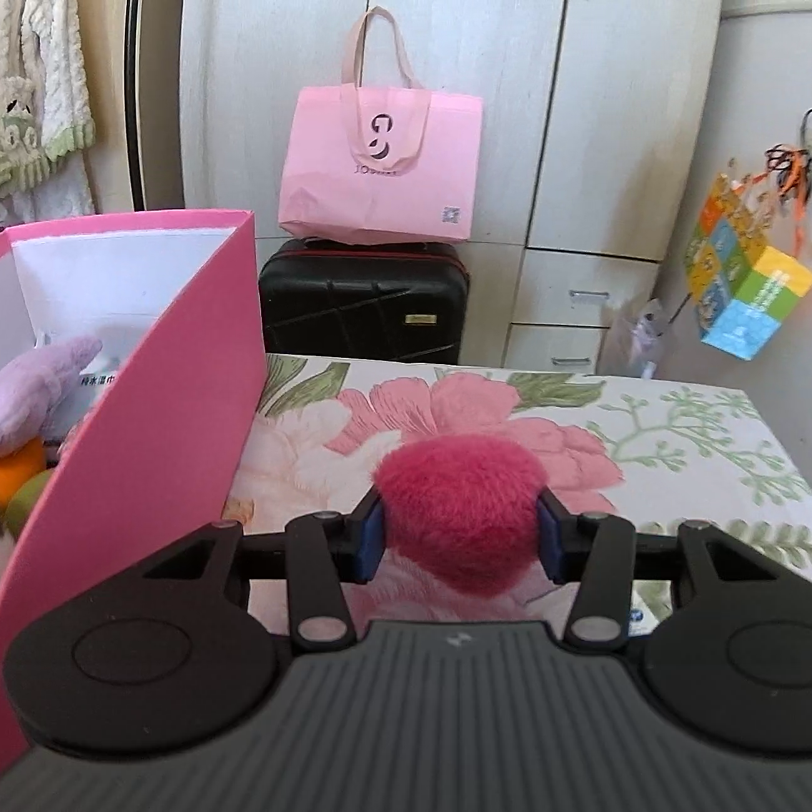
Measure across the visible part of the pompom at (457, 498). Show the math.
Physical span: about 4.7 cm
Opposite edges: (446, 584), (466, 435)
Apparent span = sqrt((466 - 446)^2 + (584 - 435)^2) = 150 px
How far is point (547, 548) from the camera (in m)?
0.115
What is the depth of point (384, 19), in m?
0.617
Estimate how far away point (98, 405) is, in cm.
9.7
